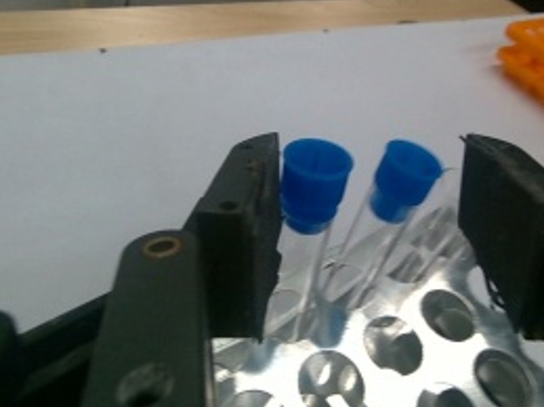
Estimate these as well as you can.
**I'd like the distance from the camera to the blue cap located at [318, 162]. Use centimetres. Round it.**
10 cm

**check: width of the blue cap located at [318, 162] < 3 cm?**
Yes

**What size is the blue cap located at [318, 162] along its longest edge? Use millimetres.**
20 mm

